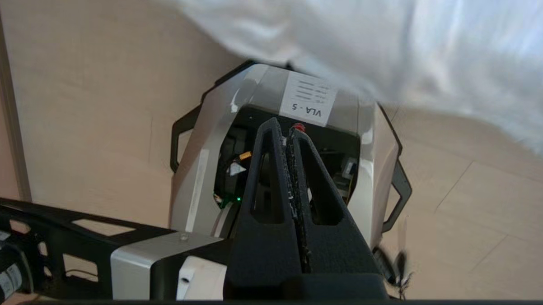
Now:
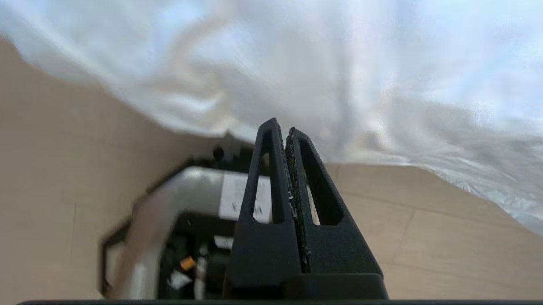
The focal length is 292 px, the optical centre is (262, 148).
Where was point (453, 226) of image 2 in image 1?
[513, 183]
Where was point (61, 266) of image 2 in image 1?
[145, 167]
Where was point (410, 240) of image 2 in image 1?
[460, 190]
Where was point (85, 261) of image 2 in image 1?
[163, 166]
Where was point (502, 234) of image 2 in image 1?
out of view
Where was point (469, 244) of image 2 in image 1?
[526, 204]
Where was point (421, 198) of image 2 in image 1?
[483, 151]
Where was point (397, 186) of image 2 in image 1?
[458, 135]
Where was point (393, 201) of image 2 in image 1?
[450, 150]
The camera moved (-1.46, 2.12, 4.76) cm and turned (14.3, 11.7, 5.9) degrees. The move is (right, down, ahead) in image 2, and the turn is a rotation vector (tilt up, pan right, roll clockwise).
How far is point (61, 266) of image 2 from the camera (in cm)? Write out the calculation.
In image 1: (145, 167)
Lens distortion: small
With the camera's turn undone = (145, 167) rotated by (-14.3, -11.7, -5.9) degrees = (66, 268)
Parallax in x = 66 − 61 = 5 px, too small to triangulate
Estimated depth ≈ 93.7 cm
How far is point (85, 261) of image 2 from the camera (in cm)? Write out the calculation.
In image 1: (163, 166)
Lens distortion: small
With the camera's turn undone = (163, 166) rotated by (-14.3, -11.7, -5.9) degrees = (89, 263)
Parallax in x = 89 − 85 = 4 px, too small to triangulate
Estimated depth ≈ 92.8 cm
